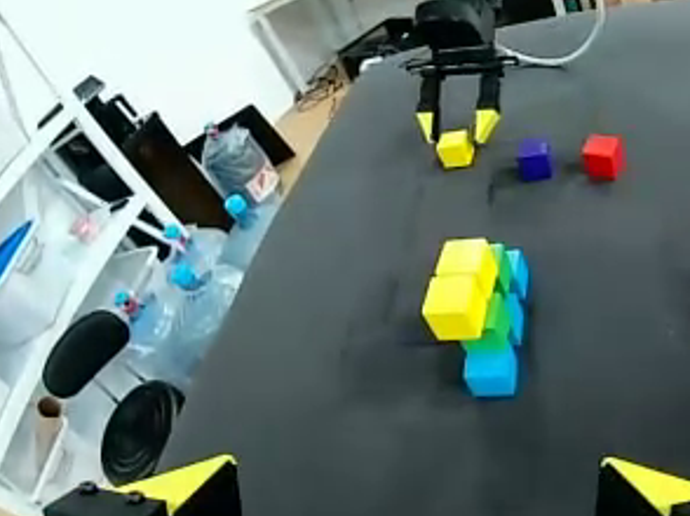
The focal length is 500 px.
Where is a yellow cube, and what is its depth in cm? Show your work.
Location: (451, 303)
Endpoints: (423, 307), (486, 307)
Size in the image = 486 − 423 = 63 px
Physical size ≈ 4.0 cm
Distance from the camera = focal length × physical size / size in the image = 500 × 4.0 / 63 = 31.7 cm
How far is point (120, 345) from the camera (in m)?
1.118
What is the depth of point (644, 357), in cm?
32.0
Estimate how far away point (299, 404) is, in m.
0.416
